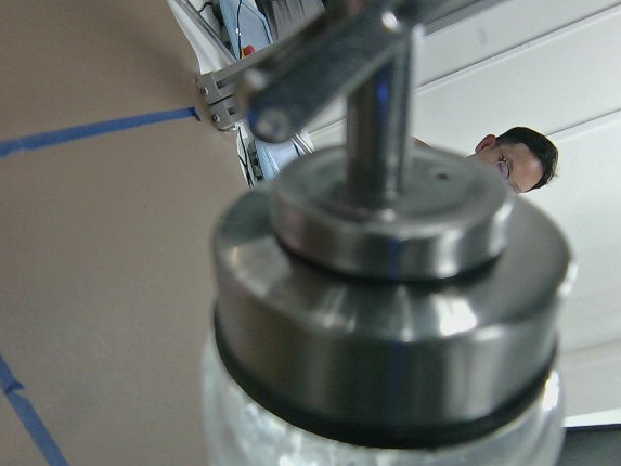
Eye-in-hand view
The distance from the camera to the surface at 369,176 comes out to 0.203m.
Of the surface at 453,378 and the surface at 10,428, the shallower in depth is the surface at 453,378.
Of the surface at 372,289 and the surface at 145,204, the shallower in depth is the surface at 372,289.
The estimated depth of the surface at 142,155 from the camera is 0.457m.
